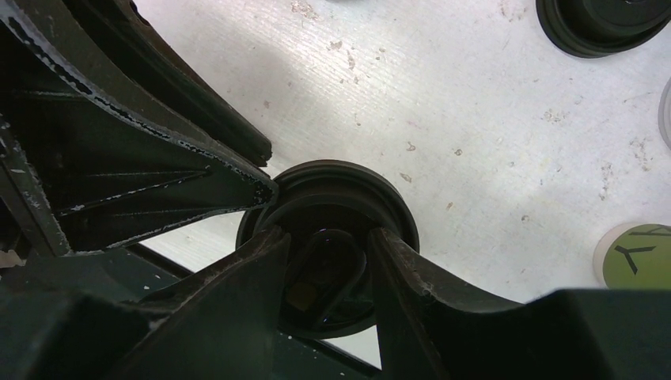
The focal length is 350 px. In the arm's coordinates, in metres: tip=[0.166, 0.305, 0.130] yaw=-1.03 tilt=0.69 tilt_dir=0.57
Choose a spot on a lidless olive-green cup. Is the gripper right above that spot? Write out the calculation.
Lidless olive-green cup: at (632, 252)
Going straight down, the gripper lands at: (326, 231)
Offset right in the picture: about 0.216 m
Offset up in the picture: about -0.043 m
Picture right, in the arm's axes = (cos(yaw), sin(yaw)) = (cos(-1.03), sin(-1.03)) = (0.515, -0.857)
Picture up, in the arm's axes = (-sin(yaw), cos(yaw)) = (0.857, 0.515)
Move = offset right * picture right + offset up * picture up = 0.216 * (0.515, -0.857) + (-0.043) * (0.857, 0.515) = (0.074, -0.207) m
Target = tip + move = (0.166, 0.305) + (0.074, -0.207) = (0.240, 0.098) m
Distance to move = sqrt(0.074^2 + (-0.207)^2) = 0.220 m
Lined up (within 0.02 m)? 0.220 >= 0.02, so no
